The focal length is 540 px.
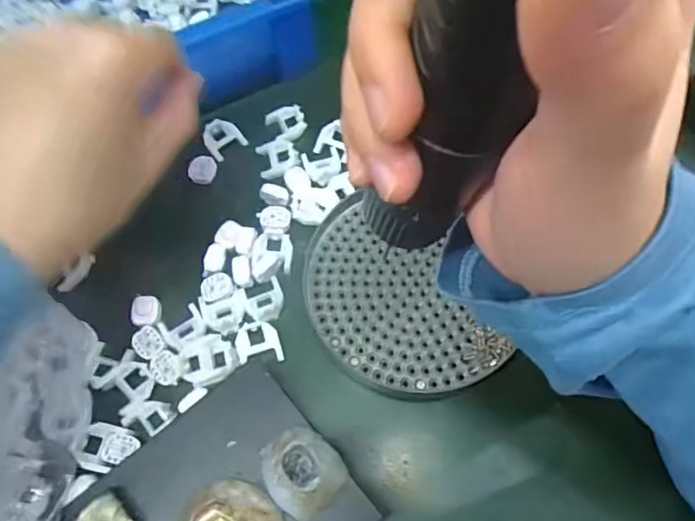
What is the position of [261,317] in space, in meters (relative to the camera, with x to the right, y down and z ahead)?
(-0.044, 0.029, 0.276)

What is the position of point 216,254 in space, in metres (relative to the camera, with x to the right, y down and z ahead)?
(-0.071, -0.003, 0.291)

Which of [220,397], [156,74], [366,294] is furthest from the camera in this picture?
[366,294]

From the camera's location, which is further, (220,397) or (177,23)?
(177,23)

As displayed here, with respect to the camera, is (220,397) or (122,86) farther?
(220,397)

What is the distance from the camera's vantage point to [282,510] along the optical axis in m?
0.223

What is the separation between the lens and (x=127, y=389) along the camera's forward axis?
268mm

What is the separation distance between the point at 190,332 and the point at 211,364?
0.024 meters

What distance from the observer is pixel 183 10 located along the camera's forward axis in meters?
0.363

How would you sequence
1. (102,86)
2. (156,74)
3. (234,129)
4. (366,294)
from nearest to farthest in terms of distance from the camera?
1. (102,86)
2. (156,74)
3. (366,294)
4. (234,129)

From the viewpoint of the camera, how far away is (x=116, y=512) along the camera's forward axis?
8.67 inches

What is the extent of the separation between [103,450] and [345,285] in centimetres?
14.1

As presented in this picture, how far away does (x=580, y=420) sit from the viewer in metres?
0.255

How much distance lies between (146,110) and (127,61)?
20 mm

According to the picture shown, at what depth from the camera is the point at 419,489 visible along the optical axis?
0.833 ft

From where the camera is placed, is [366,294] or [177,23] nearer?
[366,294]

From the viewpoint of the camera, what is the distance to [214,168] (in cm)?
32.1

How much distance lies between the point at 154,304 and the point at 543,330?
204 mm

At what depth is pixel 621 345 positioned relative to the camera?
0.515 ft

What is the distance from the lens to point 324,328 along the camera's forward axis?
0.888ft

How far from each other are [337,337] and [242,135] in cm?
14.4

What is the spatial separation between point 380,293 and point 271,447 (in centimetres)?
9.3

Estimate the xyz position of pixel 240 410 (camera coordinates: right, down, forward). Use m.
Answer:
(-0.050, 0.069, 0.249)
